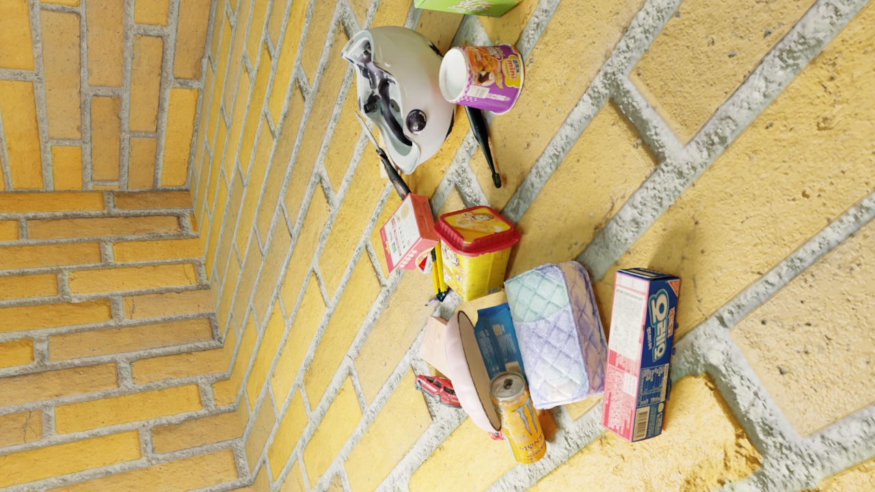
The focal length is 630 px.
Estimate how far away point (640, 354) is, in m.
0.740
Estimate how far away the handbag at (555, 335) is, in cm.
88.0
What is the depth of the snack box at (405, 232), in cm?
123.2
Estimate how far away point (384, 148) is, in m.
1.330
